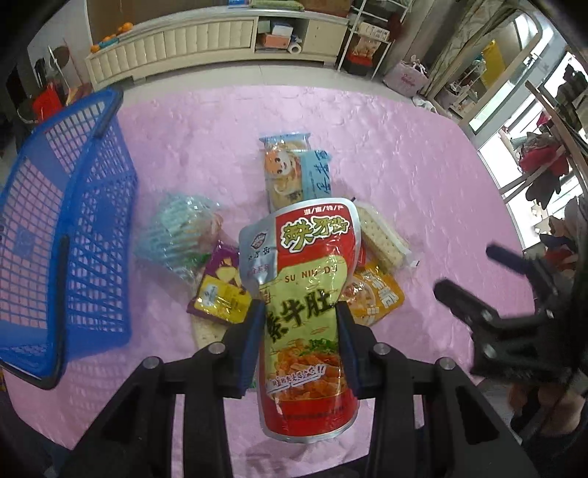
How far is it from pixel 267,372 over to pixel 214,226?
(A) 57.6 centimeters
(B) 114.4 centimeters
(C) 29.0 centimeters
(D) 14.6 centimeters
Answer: D
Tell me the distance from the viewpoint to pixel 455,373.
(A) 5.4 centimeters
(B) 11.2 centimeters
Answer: A
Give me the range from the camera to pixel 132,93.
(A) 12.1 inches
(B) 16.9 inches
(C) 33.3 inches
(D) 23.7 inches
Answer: C
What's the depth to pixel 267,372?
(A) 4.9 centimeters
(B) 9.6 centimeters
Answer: B
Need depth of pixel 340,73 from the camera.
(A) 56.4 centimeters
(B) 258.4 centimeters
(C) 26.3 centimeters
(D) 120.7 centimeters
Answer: D
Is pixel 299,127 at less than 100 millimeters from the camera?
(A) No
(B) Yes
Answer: A
